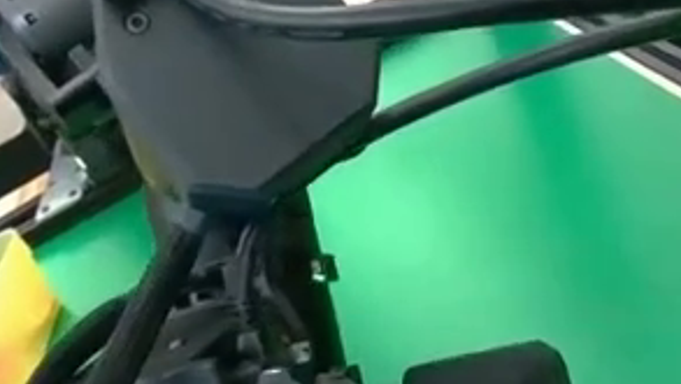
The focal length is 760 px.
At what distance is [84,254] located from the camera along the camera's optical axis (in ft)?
1.952

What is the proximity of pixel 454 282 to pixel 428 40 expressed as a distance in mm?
290

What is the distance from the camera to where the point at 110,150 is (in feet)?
2.132

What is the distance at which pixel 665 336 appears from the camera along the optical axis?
30.6cm

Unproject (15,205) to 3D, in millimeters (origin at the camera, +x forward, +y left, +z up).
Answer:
(738, 333, -13)

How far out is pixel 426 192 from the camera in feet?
1.495

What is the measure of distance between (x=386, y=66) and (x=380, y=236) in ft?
0.726

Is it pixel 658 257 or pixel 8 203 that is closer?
pixel 658 257

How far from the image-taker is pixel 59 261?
60.9cm

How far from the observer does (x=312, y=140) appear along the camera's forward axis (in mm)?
174

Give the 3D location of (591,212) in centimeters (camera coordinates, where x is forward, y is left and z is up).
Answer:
(38.2, -11.9, -1.1)

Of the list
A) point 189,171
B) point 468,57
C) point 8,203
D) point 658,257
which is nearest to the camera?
point 189,171

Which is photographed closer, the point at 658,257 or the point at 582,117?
the point at 658,257

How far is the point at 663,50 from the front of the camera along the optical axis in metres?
0.468

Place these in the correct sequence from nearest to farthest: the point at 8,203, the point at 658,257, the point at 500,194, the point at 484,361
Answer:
the point at 484,361, the point at 658,257, the point at 500,194, the point at 8,203

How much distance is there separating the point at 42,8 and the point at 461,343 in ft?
0.740

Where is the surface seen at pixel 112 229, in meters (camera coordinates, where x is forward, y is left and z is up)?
(0.613, 0.191, -0.031)

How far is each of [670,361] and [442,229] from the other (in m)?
0.150

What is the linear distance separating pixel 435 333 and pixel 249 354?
18.8cm

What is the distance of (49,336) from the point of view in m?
0.514

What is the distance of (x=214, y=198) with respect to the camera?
171 millimetres

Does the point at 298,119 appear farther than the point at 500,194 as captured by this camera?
No

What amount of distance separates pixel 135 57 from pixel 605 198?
0.903 ft
